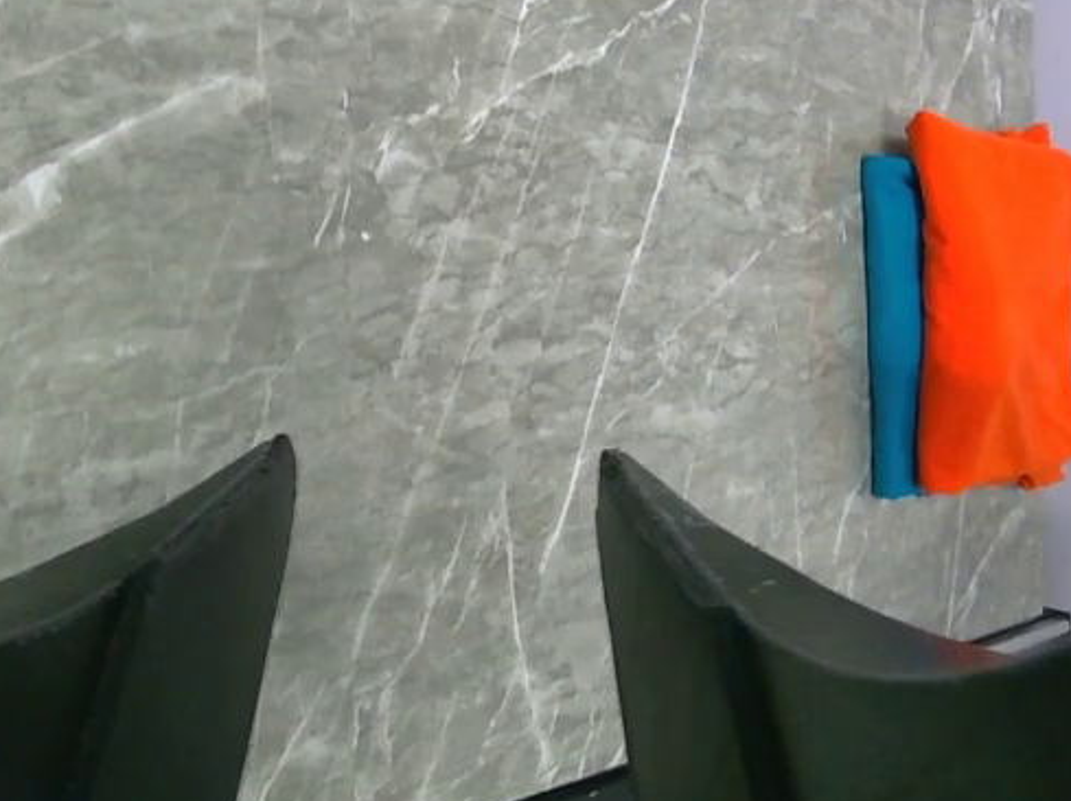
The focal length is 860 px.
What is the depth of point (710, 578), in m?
0.090
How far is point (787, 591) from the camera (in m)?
0.088
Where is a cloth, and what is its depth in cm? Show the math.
Location: (999, 401)
Opposite edges: (996, 134), (1007, 482)
Size in pixels = sqrt((1007 - 996)**2 + (482 - 134)**2) = 348 px
Real size ~ 22.5 cm
Depth = focal length * real size / size in pixels = 860 * 22.5 / 348 = 55.6 cm
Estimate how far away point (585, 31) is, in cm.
41.9
